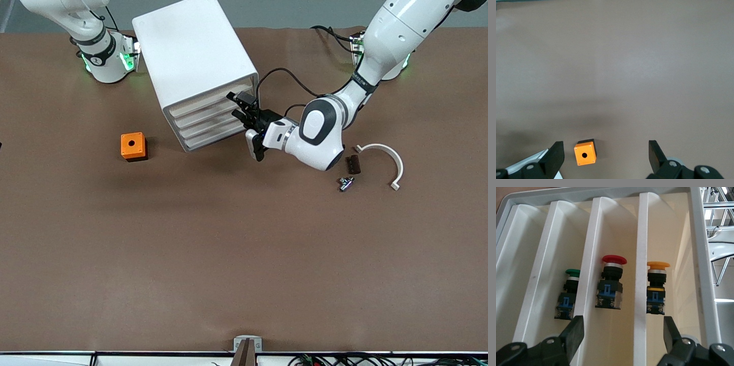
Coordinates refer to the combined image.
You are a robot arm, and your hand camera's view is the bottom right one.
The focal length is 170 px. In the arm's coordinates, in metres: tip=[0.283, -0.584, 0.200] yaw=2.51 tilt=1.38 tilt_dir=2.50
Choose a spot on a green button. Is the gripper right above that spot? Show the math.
Green button: at (569, 295)
Where the gripper would land: (623, 327)
Gap right in the image ≈ 0.070 m, after correcting for the viewing angle (in raw pixels, the point is left of the landing spot)
Gap up in the image ≈ 0.009 m
Image right, in the arm's axes = (cos(yaw), sin(yaw)) = (cos(2.51), sin(2.51)) = (-0.807, 0.590)
Image up, in the arm's axes = (-sin(yaw), cos(yaw)) = (-0.590, -0.807)
Move = gap right · image right + gap up · image up = 0.070 · (-0.807, 0.590) + 0.009 · (-0.590, -0.807) = (-0.062, 0.034) m
Goal = tip + move = (0.283, -0.584) + (-0.062, 0.034) = (0.221, -0.550) m
Distance to move = √((-0.062)² + 0.034²) = 0.071 m
Lined up (within 0.02 m)? 0.071 ≥ 0.02, so no
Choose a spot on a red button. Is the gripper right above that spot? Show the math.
Red button: at (611, 284)
Where the gripper would land: (623, 327)
Gap right in the image ≈ 0.072 m, after correcting for the viewing angle (in raw pixels, the point is left of the landing spot)
Gap up in the image ≈ 0.028 m
Image right, in the arm's axes = (cos(yaw), sin(yaw)) = (cos(2.51), sin(2.51)) = (-0.807, 0.590)
Image up, in the arm's axes = (-sin(yaw), cos(yaw)) = (-0.590, -0.807)
Move = gap right · image right + gap up · image up = 0.072 · (-0.807, 0.590) + 0.028 · (-0.590, -0.807) = (-0.075, 0.020) m
Goal = tip + move = (0.283, -0.584) + (-0.075, 0.020) = (0.208, -0.564) m
Distance to move = √((-0.075)² + 0.020²) = 0.078 m
Lined up (within 0.02 m)? 0.078 ≥ 0.02, so no
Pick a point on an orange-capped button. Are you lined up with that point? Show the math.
Orange-capped button: at (657, 284)
Where the gripper would land: (623, 327)
Gap right in the image ≈ 0.099 m
Gap up in the image ≈ 0.023 m
Image right, in the arm's axes = (cos(yaw), sin(yaw)) = (cos(2.51), sin(2.51)) = (-0.807, 0.590)
Image up, in the arm's axes = (-sin(yaw), cos(yaw)) = (-0.590, -0.807)
Move = gap right · image right + gap up · image up = 0.099 · (-0.807, 0.590) + 0.023 · (-0.590, -0.807) = (-0.093, 0.040) m
Goal = tip + move = (0.283, -0.584) + (-0.093, 0.040) = (0.190, -0.544) m
Distance to move = √((-0.093)² + 0.040²) = 0.101 m
Lined up (within 0.02 m)? 0.101 ≥ 0.02, so no
